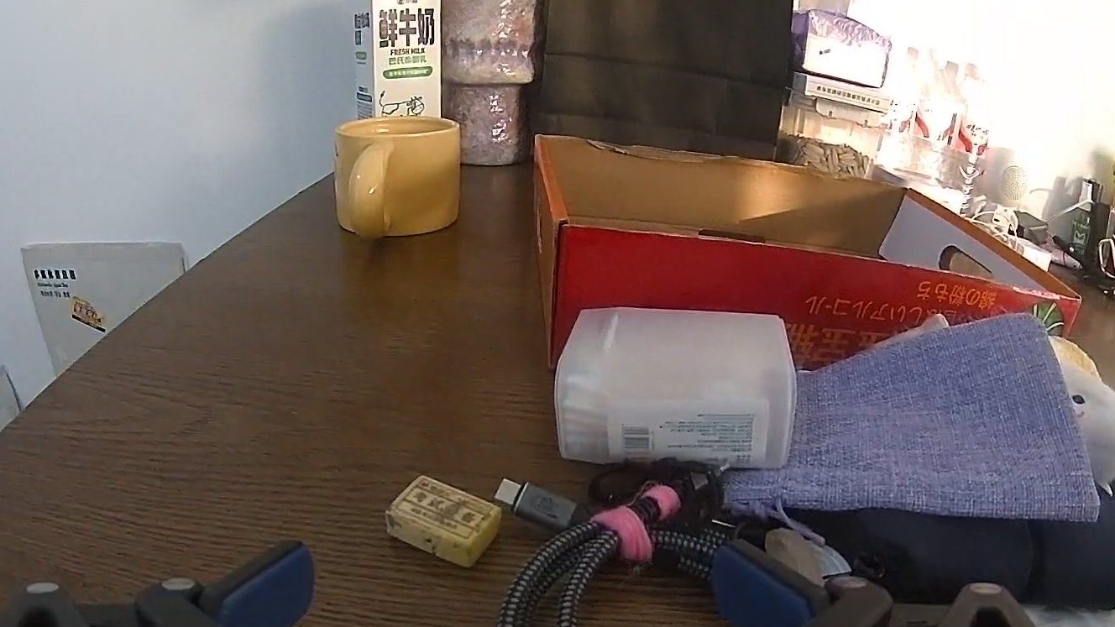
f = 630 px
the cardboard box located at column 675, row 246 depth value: 10 inches.
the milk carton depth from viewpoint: 20 inches.
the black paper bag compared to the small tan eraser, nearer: The small tan eraser.
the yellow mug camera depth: 16 inches.
